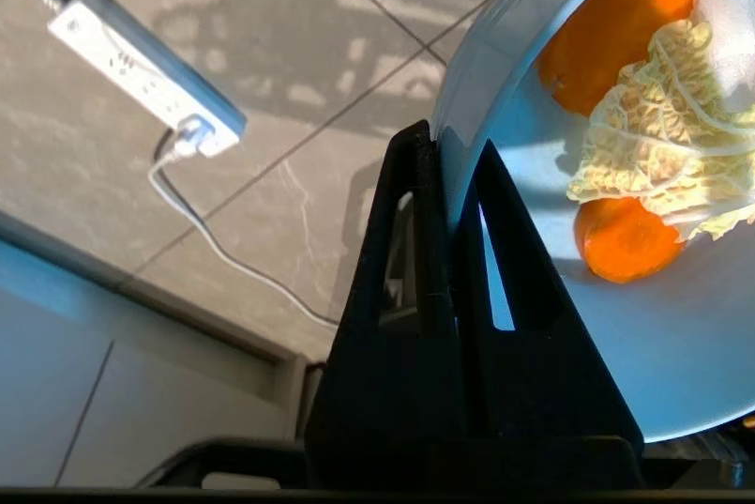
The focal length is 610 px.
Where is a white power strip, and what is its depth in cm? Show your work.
Position in the image: (92, 23)
Edge pixels: (67, 3), (238, 141)
Span in the image = √((238 − 67)² + (141 − 3)²) = 220 px
Physical span ≈ 20.5 cm
Depth = focal length × physical span ÷ span in the image = 610 × 20.5 ÷ 220 = 56.8 cm
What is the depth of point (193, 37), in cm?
60.0
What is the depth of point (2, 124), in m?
0.707
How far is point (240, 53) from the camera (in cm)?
61.2
